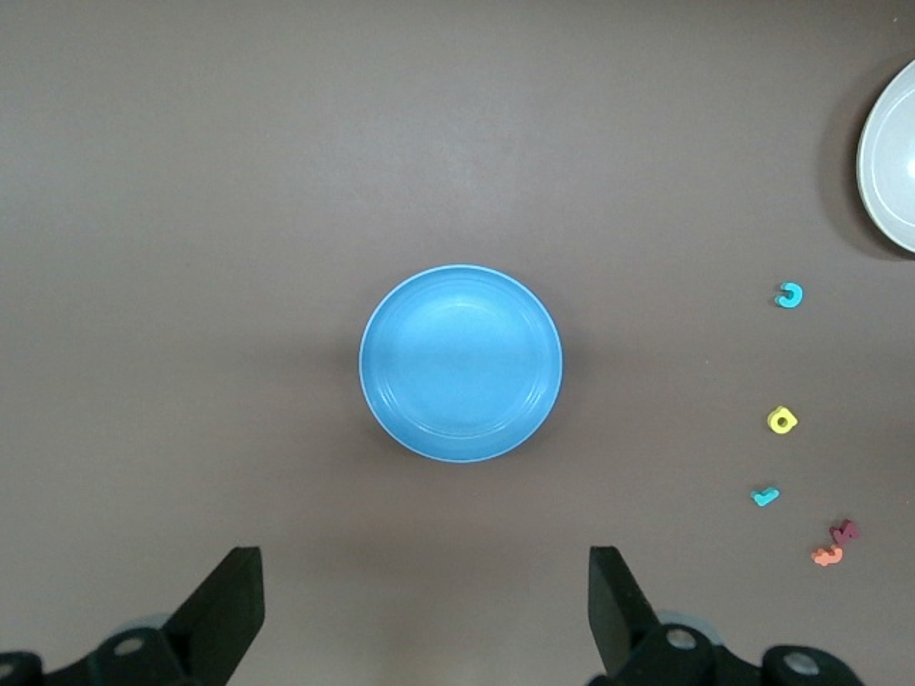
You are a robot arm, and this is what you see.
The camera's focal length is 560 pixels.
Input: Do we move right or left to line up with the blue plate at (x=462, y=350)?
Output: right
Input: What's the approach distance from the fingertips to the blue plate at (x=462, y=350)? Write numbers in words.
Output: forty centimetres
